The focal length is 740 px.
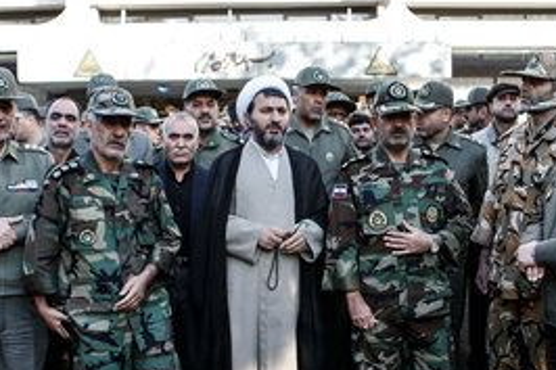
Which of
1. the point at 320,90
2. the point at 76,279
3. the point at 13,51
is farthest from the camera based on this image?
the point at 13,51

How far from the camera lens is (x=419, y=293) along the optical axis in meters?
4.26

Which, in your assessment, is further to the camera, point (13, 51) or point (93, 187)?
point (13, 51)

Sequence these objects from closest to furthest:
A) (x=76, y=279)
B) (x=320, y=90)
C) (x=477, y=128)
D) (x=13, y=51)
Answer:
(x=76, y=279)
(x=320, y=90)
(x=477, y=128)
(x=13, y=51)

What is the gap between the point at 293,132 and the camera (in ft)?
21.5

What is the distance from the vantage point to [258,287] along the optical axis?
4.46 metres

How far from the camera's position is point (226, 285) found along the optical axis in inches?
175

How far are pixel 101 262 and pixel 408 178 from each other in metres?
1.85

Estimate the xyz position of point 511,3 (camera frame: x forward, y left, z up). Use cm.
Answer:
(2110, -673, 523)

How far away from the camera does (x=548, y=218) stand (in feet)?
12.6

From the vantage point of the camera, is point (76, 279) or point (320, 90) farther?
point (320, 90)

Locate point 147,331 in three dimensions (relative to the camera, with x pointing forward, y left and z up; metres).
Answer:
(4.19, 0.74, -0.83)

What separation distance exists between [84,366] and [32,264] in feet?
2.06

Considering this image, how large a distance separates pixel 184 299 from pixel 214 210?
2.13ft

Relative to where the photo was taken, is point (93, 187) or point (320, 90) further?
point (320, 90)

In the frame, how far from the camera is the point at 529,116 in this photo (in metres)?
4.67

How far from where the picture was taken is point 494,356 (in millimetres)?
4456

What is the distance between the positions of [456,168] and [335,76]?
13.2m

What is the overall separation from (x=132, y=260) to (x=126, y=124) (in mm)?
778

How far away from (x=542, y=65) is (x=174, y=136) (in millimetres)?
2666

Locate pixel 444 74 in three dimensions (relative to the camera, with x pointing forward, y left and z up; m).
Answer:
(19.39, -4.41, 2.92)

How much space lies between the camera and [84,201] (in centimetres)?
413

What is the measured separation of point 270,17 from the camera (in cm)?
2127
